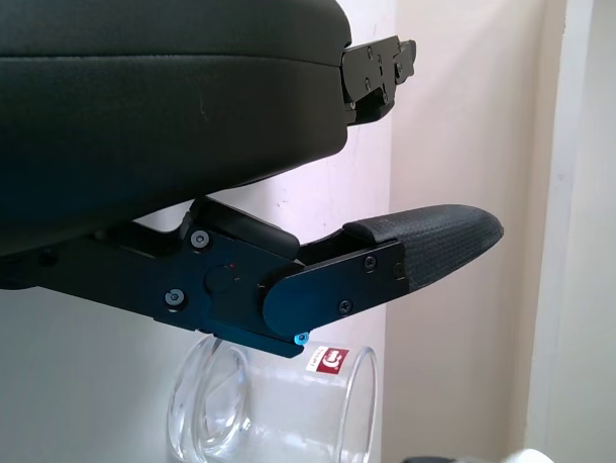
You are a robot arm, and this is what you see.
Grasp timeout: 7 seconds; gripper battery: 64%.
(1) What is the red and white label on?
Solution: The clear cup
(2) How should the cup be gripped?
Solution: Grip it gently but securely around its sides, since it looks like it could break.
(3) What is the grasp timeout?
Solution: The grasp timeout is 7 seconds.
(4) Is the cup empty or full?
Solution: Empty
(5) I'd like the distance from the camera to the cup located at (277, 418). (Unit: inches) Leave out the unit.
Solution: 5.5
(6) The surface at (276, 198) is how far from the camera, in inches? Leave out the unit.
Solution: 7.1
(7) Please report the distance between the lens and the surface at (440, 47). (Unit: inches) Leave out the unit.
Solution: 12.8
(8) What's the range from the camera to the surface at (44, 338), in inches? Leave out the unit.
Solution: 3.7
